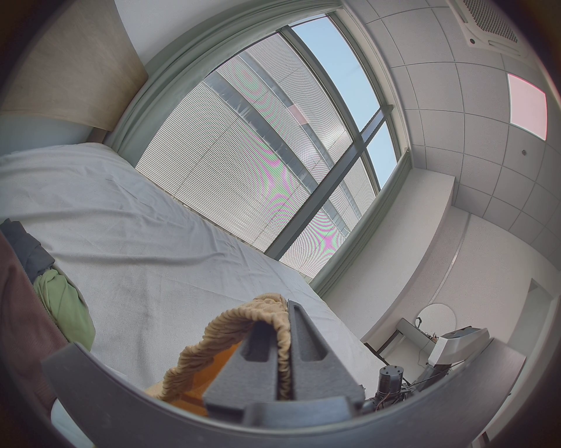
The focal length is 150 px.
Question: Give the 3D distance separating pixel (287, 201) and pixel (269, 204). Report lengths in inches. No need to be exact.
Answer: about 7 inches

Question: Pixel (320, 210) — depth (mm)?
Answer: about 1559 millimetres

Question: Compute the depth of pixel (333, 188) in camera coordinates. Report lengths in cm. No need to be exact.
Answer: about 147 centimetres

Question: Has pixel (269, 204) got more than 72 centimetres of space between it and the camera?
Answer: yep

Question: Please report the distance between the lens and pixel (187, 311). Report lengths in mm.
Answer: about 293 millimetres

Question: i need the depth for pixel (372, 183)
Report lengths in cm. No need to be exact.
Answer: about 189 centimetres

